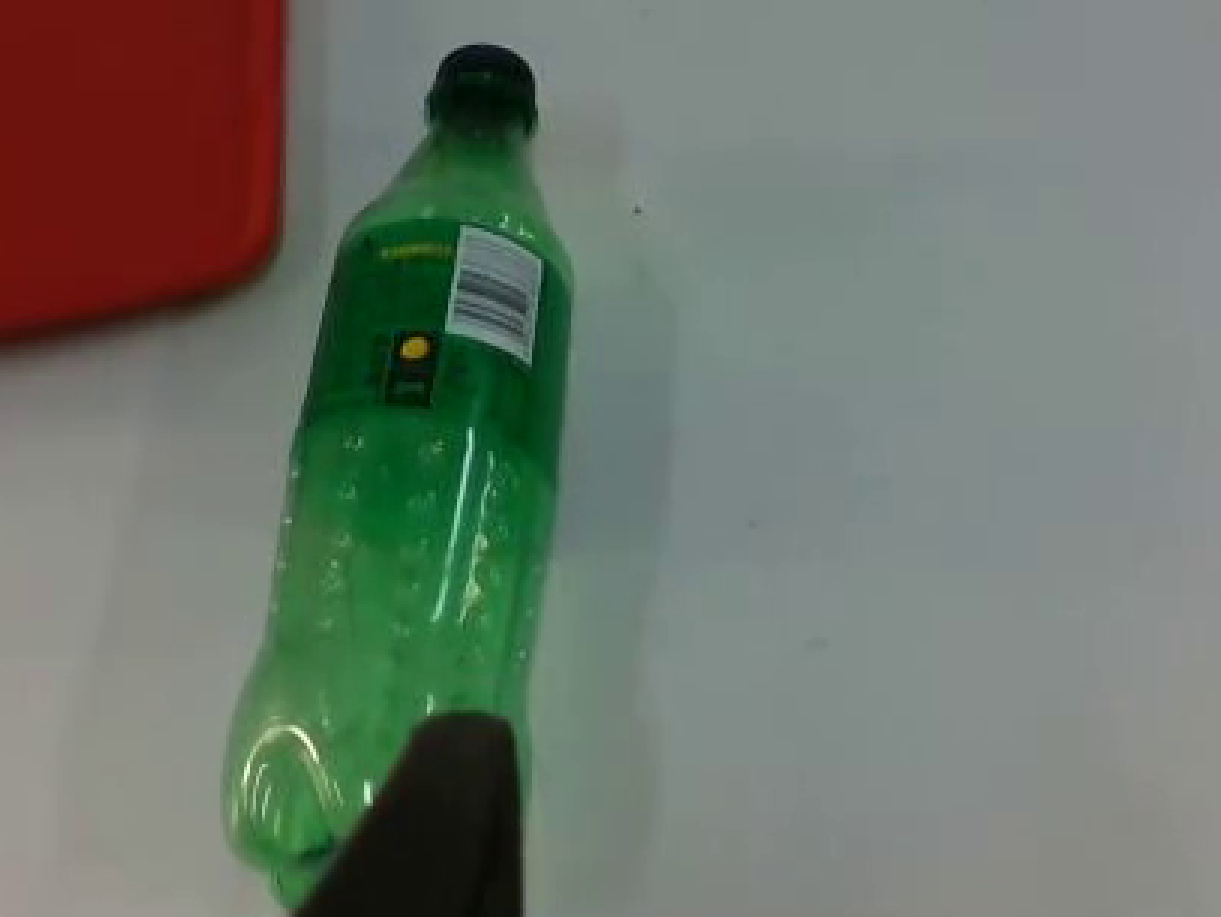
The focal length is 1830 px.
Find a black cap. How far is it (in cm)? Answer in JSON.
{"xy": [485, 88], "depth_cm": 50.4}
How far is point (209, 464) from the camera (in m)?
0.47
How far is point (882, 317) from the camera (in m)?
0.51
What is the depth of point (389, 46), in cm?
57.4
